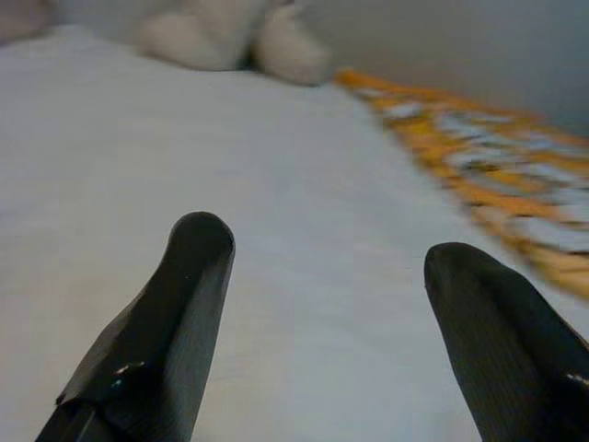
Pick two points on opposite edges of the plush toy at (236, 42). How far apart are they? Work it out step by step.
True span ~ 43.8 cm
Opposite edges: (137, 42), (318, 42)
Span in the image = 318 - 137 = 181 px
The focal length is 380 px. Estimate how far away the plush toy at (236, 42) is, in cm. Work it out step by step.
Depth = focal length * true span / span in the image = 380 * 43.8 / 181 = 92.0 cm
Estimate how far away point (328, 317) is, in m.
0.29
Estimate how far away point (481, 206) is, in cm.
51.5
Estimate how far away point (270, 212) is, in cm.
40.5
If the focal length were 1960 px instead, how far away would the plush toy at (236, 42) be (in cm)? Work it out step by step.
Depth = focal length * true span / span in the image = 1960 * 43.8 / 181 = 474.3 cm
